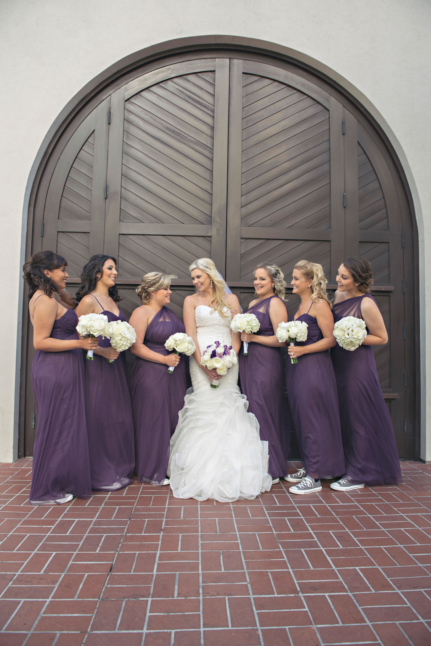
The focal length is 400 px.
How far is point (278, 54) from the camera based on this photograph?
5.76 m

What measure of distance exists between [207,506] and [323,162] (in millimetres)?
4834

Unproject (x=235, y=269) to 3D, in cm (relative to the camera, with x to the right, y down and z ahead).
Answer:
(28, -75, 559)

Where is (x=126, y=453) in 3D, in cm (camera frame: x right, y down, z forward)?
(-100, 147, 452)

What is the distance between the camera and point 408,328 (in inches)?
224

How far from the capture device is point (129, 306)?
5.51m

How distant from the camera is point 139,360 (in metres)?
4.76

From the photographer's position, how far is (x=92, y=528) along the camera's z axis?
3.42 m

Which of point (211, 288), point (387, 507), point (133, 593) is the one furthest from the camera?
point (211, 288)

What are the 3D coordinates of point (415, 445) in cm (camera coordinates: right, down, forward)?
(280, 171, 561)

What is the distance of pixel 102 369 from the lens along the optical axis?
443cm

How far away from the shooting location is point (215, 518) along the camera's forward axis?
3.62 meters

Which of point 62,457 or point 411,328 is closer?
point 62,457

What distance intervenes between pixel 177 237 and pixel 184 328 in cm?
149

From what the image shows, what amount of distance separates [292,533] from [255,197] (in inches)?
167

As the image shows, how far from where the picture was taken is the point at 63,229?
5.57 meters

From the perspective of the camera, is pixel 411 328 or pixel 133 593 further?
pixel 411 328

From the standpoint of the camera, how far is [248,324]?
455 cm

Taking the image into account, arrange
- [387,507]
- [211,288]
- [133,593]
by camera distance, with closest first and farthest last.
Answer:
1. [133,593]
2. [387,507]
3. [211,288]

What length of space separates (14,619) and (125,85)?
614 centimetres

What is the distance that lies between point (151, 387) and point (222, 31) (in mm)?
5005

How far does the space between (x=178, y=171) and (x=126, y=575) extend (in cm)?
488
